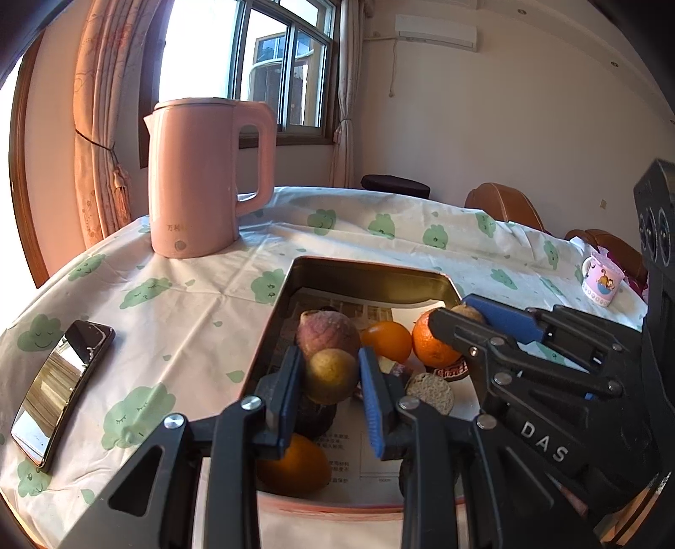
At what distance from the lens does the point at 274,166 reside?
33.2 cm

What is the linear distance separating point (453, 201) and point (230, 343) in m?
2.55

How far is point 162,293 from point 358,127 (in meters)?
2.54

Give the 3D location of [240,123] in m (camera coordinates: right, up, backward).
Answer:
(-0.119, 0.220, -0.277)

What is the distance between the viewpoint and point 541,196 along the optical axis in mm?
1758

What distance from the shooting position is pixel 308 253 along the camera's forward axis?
0.34 m

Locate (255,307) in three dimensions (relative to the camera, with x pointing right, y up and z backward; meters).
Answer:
(-0.071, -0.017, -0.238)

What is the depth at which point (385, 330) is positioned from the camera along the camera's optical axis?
185 mm

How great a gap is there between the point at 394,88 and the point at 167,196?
255.7 cm

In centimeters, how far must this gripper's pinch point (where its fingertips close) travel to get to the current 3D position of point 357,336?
4.0

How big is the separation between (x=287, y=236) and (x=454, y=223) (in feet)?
0.94

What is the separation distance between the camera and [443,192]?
2215 millimetres

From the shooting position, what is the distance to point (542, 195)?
1.75 meters

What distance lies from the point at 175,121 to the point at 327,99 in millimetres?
2179

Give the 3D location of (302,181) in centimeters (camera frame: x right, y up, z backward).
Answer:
(-21.5, 83.5, -188.2)

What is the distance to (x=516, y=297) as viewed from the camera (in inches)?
11.55

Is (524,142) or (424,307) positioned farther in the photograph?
(524,142)

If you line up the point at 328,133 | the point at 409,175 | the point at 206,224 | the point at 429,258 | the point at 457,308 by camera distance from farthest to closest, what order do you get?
the point at 409,175 → the point at 328,133 → the point at 429,258 → the point at 206,224 → the point at 457,308

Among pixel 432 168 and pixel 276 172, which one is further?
pixel 432 168

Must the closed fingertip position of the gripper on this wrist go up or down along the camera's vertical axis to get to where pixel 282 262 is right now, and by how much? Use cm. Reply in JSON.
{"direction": "up", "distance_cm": 6.7}

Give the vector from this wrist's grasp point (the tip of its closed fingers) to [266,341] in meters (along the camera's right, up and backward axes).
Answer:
(-0.039, 0.003, -0.023)

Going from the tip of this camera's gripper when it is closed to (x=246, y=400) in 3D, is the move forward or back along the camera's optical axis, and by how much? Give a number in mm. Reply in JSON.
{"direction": "back", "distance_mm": 54}

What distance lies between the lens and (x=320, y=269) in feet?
0.80

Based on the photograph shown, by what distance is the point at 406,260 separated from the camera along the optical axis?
336 mm

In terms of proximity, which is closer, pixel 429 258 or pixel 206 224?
pixel 206 224

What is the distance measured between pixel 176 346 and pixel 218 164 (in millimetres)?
232

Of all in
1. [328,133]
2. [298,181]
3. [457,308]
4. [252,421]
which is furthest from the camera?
[328,133]
